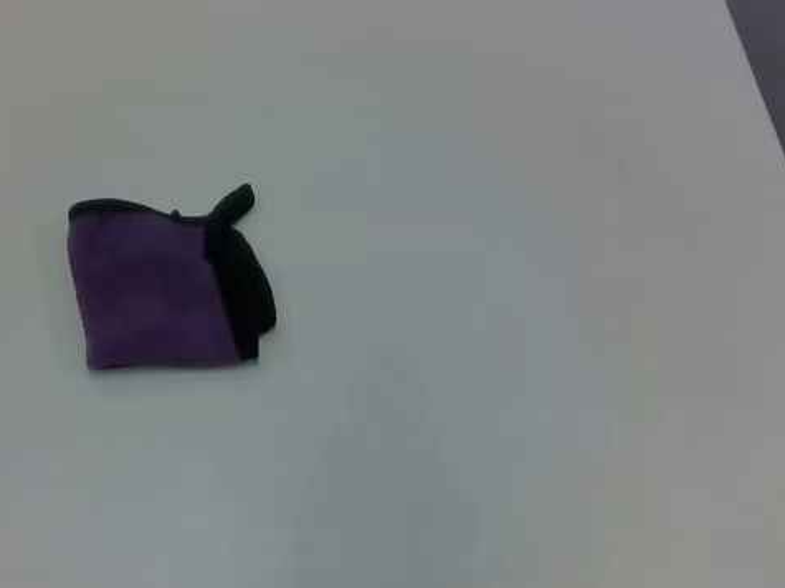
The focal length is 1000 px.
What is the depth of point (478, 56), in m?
0.69
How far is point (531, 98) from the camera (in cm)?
66.8
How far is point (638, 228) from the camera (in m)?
0.61
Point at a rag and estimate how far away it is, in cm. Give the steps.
Pixel: (159, 293)
Endpoints: (74, 292), (263, 272)
Apparent size = √((263 − 74)² + (292 − 272)²) = 190 px
Real size ≈ 10.9 cm
Depth = focal length × real size ÷ apparent size = 1000 × 10.9 ÷ 190 = 57.4 cm
